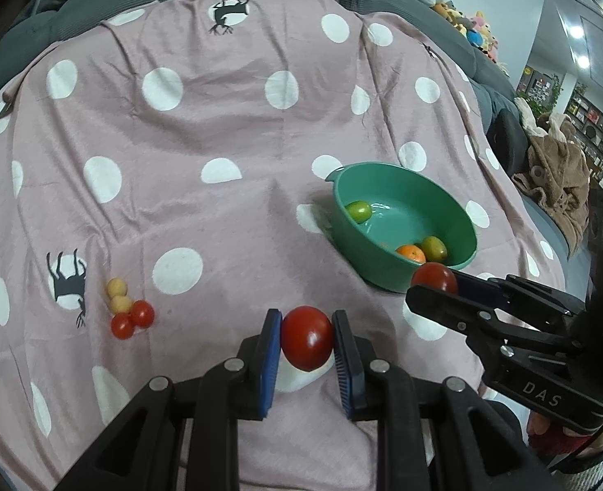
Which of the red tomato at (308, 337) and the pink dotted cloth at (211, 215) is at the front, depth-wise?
The red tomato.

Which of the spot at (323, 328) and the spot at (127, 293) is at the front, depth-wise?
The spot at (323, 328).

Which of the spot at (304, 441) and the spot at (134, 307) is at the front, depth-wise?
The spot at (304, 441).

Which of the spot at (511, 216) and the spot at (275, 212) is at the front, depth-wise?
The spot at (275, 212).

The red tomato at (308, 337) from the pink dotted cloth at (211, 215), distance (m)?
~0.287 metres.

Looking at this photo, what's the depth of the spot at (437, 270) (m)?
~0.137 metres.

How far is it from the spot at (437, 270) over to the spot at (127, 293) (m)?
~0.318 metres.

